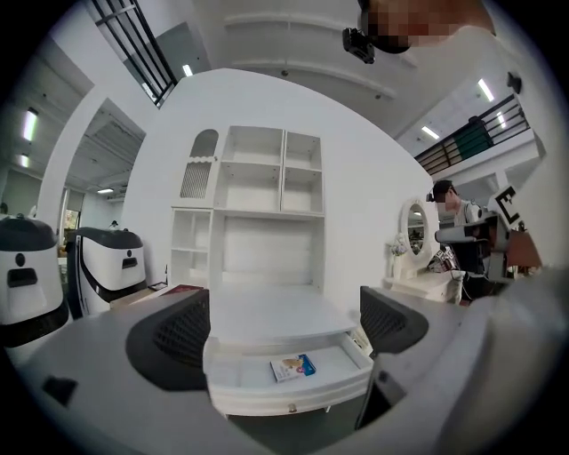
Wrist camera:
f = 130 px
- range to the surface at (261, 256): 1.017 m
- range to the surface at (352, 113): 1.269 m
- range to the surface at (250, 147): 1.039 m
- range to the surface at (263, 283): 0.972 m
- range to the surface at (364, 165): 1.189 m
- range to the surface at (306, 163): 1.116 m
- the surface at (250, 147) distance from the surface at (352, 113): 1.358 m
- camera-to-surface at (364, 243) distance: 1.107 m
